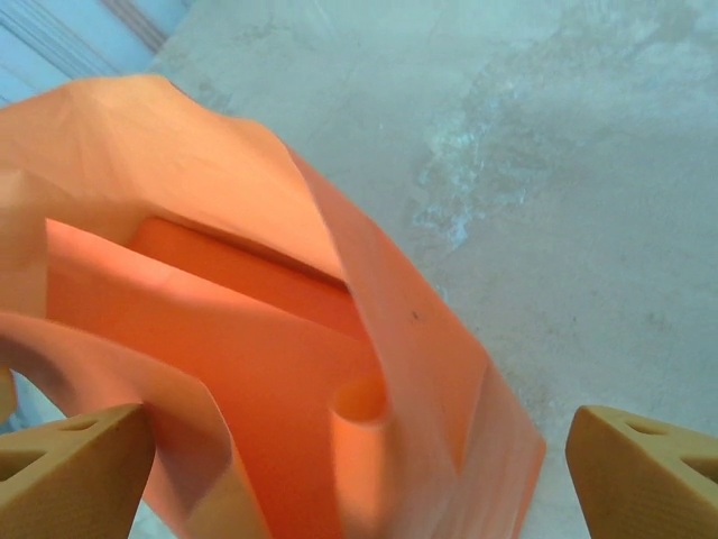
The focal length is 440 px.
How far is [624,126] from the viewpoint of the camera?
25.7cm

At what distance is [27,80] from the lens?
558 millimetres

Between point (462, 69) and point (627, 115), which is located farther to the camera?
point (462, 69)

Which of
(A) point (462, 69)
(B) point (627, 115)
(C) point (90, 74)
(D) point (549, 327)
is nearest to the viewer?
(D) point (549, 327)

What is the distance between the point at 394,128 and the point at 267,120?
145 mm

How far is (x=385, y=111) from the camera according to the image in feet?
1.160

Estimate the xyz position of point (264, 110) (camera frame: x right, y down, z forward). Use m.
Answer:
(-0.091, -0.154, 0.434)

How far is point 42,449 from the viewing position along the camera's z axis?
7.2cm

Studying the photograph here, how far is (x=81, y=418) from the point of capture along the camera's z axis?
8.4 cm

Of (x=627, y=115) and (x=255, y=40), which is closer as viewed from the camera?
(x=627, y=115)

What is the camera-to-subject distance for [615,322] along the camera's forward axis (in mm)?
218

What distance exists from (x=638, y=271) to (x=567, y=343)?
0.051 m

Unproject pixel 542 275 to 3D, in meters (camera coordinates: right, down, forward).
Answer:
(0.103, 0.005, 0.244)

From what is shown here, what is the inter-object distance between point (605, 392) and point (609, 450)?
0.492 feet

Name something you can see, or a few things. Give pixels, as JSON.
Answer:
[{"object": "paper", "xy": [370, 337]}]

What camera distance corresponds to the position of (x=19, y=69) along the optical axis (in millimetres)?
549

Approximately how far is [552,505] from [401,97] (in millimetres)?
293

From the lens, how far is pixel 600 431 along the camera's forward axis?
0.270 ft
